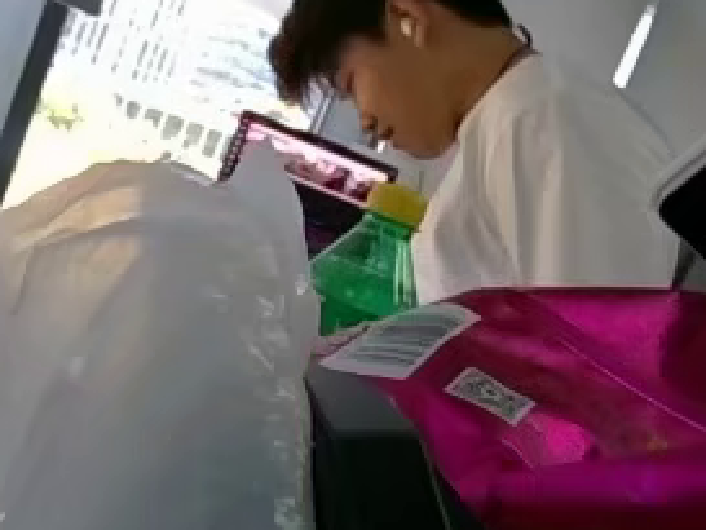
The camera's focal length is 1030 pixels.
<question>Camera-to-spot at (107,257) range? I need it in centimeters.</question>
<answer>~9.1 cm</answer>
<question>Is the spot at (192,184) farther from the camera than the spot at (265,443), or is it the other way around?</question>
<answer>the spot at (192,184)</answer>
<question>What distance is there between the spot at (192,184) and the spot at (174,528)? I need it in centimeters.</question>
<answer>~4.9 cm</answer>
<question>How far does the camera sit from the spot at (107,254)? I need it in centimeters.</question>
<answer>~9.1 cm</answer>
